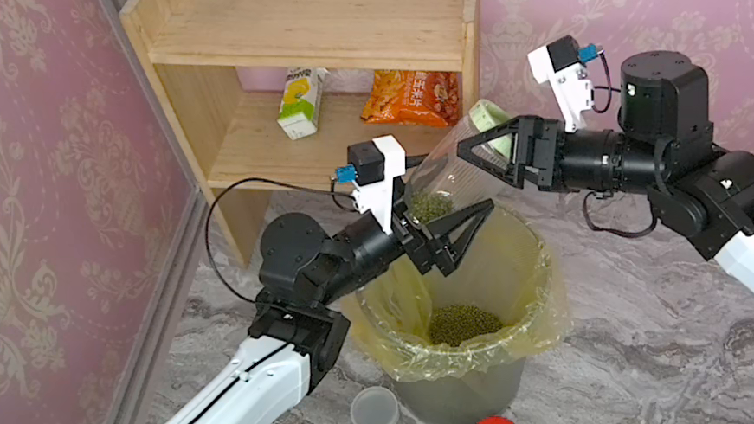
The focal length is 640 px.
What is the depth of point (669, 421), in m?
0.916
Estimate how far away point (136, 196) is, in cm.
106.0
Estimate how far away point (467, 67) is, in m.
0.747
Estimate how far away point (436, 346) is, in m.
0.688
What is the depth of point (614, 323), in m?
1.020
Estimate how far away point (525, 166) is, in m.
0.583
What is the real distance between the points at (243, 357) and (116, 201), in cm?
57.8
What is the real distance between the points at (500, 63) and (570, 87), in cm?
48.8
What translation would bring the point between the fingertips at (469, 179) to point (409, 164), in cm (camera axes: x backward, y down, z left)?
-0.5, -1.6, 6.4
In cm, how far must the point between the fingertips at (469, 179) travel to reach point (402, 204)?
8.0
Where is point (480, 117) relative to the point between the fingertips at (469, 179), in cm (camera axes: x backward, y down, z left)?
6.6, -5.5, -1.1
